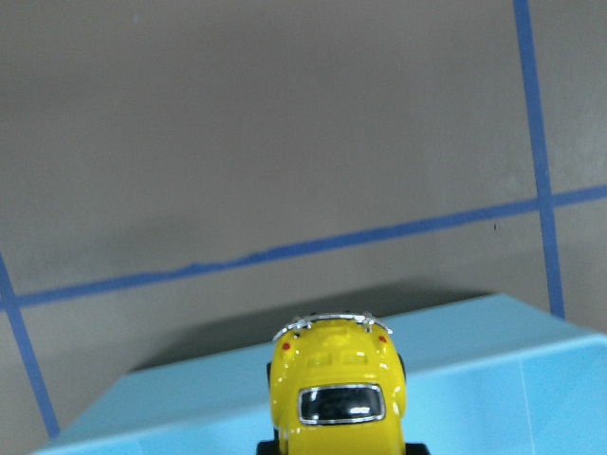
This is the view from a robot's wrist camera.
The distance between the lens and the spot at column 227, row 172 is three hundred six millimetres.
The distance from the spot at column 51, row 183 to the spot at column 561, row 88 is three hundred sixty millimetres.
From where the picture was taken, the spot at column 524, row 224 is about three hundred fifteen millimetres away.
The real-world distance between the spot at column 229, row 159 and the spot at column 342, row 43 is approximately one hundred ten millimetres.
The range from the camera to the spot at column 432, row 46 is two hundred ninety-four millimetres.
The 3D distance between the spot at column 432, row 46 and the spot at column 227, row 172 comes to one hundred sixty-four millimetres.
